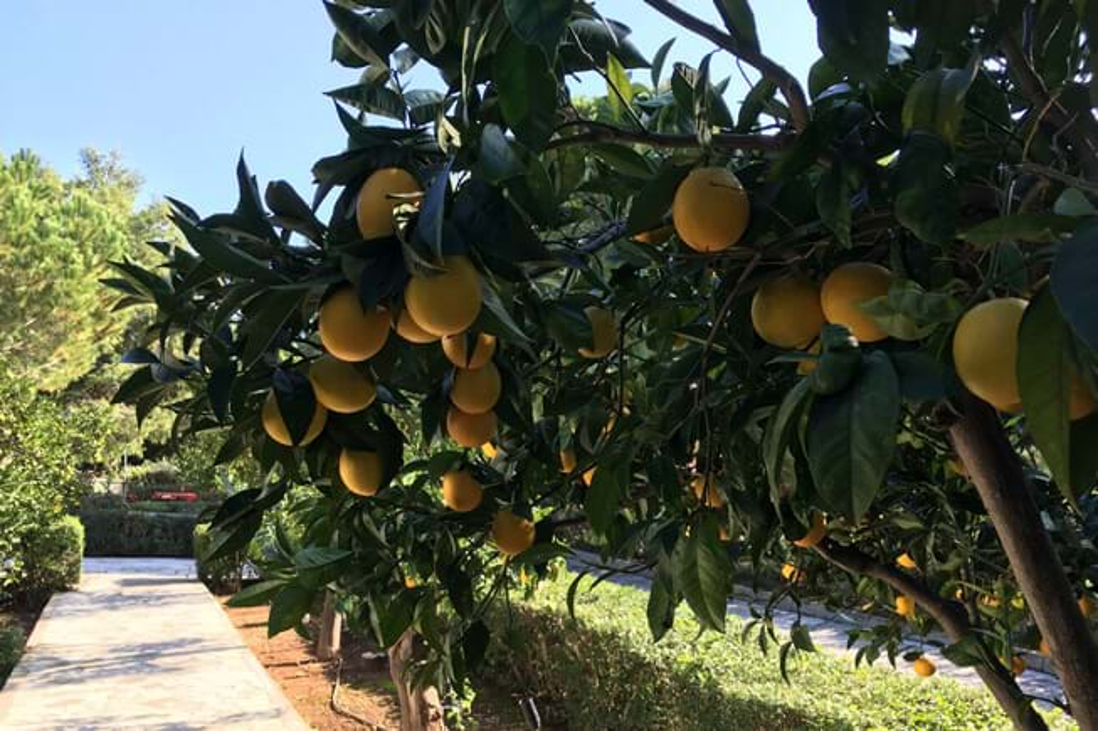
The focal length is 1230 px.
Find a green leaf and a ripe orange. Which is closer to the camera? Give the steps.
Green leaf: pixel (1048, 385), depth ≈ 73.6 cm
Ripe orange: pixel (991, 352), depth ≈ 82.5 cm
Comparison: 73.6 < 82.5
Answer: green leaf
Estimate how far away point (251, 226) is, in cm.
110.8
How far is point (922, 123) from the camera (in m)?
0.97
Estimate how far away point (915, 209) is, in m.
0.95
